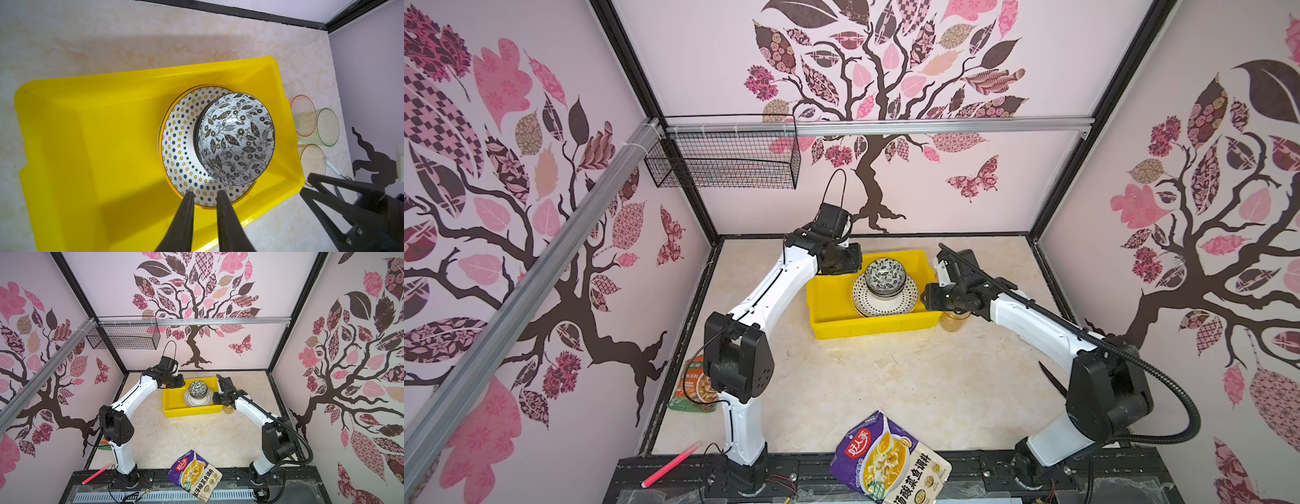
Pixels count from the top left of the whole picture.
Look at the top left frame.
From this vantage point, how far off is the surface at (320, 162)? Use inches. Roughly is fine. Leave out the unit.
12
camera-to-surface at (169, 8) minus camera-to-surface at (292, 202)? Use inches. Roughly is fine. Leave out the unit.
-3
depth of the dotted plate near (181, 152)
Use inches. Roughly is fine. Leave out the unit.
10
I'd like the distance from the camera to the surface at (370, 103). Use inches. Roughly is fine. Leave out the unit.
20
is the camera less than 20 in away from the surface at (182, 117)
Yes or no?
yes
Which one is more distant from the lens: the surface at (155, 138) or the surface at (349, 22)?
surface at (349, 22)
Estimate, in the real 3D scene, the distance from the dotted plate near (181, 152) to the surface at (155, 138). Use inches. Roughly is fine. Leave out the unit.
2
